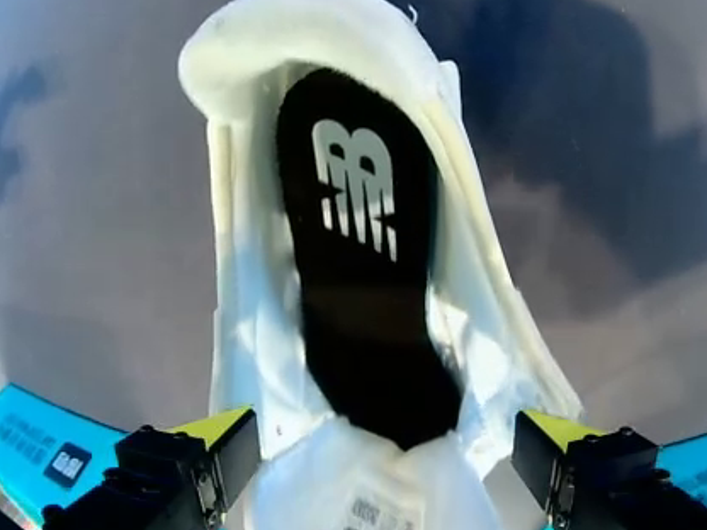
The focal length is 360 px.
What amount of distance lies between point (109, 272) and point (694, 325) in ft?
1.430

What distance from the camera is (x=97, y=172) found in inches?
7.53

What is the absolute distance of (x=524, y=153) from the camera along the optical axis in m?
0.157

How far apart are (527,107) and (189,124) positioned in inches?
6.95

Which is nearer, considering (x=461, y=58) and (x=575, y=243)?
(x=461, y=58)

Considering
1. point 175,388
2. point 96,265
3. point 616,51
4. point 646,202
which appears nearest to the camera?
point 616,51

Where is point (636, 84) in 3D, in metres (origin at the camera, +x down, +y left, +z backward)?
(-0.101, -0.148, -0.130)

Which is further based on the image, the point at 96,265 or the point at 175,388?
the point at 175,388

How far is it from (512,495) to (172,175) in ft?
1.224

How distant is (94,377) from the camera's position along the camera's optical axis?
27.3 cm

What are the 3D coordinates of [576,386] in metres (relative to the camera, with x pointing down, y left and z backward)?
(0.085, -0.155, -0.206)

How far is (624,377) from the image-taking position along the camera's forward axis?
0.650 feet

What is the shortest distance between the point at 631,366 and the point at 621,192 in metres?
0.131

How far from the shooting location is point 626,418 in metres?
0.213

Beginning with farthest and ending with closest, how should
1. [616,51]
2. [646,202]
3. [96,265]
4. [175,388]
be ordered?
[175,388] → [96,265] → [646,202] → [616,51]

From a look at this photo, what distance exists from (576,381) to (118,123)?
13.68 inches

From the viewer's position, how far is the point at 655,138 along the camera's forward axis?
13.8 cm

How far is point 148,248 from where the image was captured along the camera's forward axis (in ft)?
0.679

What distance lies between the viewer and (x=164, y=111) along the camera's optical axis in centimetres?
17.2

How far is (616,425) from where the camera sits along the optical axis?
0.711 ft

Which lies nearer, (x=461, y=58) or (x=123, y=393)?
(x=461, y=58)

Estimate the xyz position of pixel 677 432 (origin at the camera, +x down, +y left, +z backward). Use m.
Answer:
(0.165, -0.315, -0.215)

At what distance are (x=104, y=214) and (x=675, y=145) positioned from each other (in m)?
0.363
